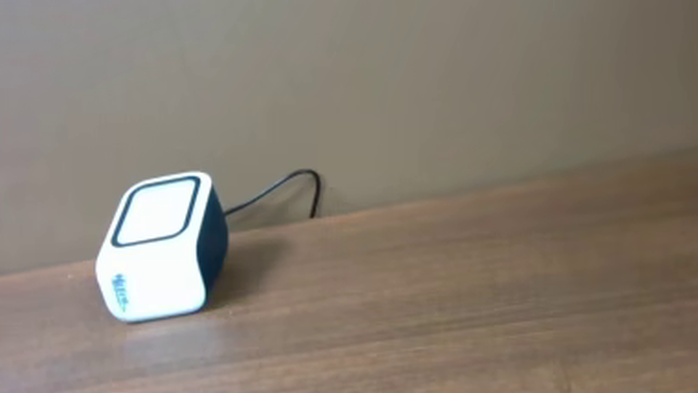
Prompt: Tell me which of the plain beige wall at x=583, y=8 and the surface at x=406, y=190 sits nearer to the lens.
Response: The plain beige wall at x=583, y=8, by the look of it.

